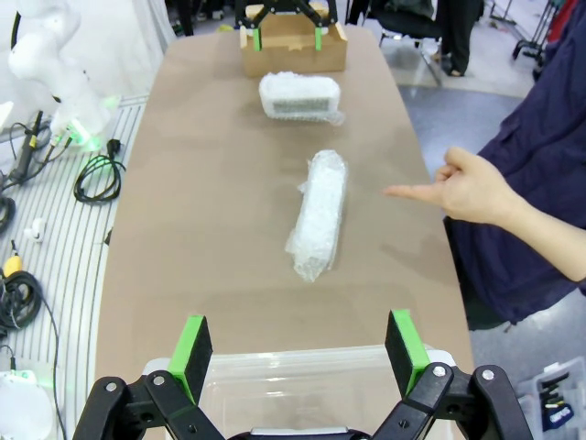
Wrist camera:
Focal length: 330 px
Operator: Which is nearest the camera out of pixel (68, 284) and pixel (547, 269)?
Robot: Pixel (547, 269).
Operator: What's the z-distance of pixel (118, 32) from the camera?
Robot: 142.9 centimetres.
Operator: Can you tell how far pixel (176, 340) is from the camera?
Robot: 46.6 centimetres.
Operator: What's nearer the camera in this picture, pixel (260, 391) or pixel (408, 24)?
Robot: Pixel (260, 391).
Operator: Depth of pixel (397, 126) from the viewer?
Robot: 65.8 centimetres.
